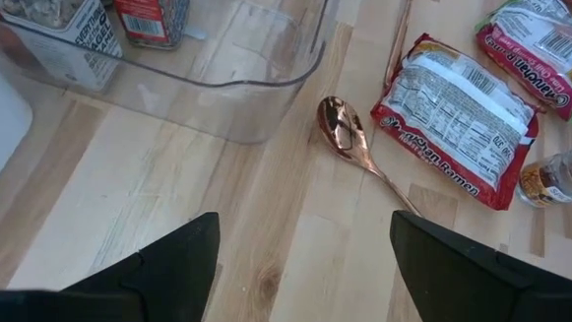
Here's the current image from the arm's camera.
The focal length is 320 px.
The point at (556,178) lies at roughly 26.6 cm from the camera.
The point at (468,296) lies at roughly 7.0 cm from the camera.
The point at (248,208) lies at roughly 25.2 cm from the camera.
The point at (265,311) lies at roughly 22.7 cm from the camera.
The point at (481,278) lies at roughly 6.6 cm from the camera.
